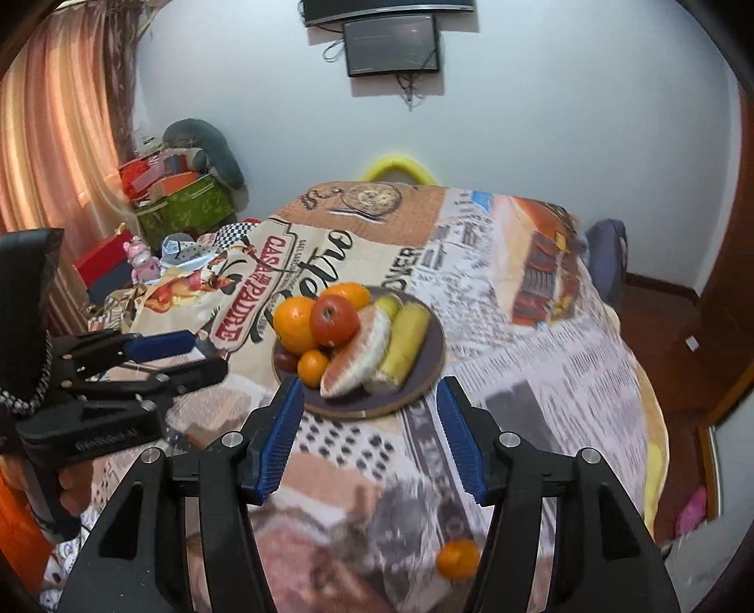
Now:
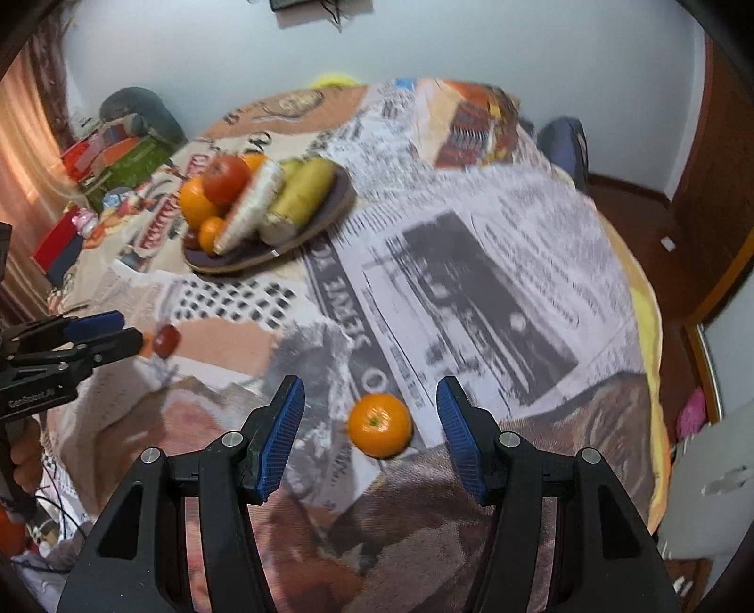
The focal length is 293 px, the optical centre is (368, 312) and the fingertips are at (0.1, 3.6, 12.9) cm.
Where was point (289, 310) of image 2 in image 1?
[389, 463]
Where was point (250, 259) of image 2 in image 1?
[356, 410]
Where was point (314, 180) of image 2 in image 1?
[415, 336]
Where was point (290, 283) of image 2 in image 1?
[389, 436]
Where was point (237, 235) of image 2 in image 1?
[347, 388]
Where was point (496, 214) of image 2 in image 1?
[559, 383]
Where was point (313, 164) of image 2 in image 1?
[412, 313]
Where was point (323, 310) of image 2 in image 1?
[419, 467]
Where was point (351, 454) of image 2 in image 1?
[434, 579]
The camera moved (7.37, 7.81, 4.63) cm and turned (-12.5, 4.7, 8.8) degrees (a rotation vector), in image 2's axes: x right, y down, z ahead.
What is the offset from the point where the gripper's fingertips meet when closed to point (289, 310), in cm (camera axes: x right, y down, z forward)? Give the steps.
Match in image 1: (389, 463)
Lens distortion: too large to triangulate
Estimated depth: about 21.0 cm
Right of the camera = (x - centre x) * depth / focal length = (289 - 368) * 21.0 / 293 = -5.7 cm
Down from the camera = (y - centre y) * depth / focal length = (310 - 312) * 21.0 / 293 = -0.1 cm
Offset = (right, down, depth) - fingertips = (-5.7, -0.1, 21.0) - (0.1, 3.6, 12.9) = (-5.8, -3.7, 8.1) cm
Is that point where the fingertips would close? no
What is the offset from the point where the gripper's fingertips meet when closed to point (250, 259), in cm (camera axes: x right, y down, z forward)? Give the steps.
Match in image 1: (356, 410)
Lens distortion: too large to triangulate
Estimated depth: about 24.0 cm
Right of the camera: about -10.3 cm
Down from the camera: about -4.7 cm
Offset = (right, down, depth) - fingertips = (-10.3, -4.7, 24.0) - (0.1, 3.6, 12.9) = (-10.4, -8.3, 11.1) cm
Is that point where the fingertips would close? no
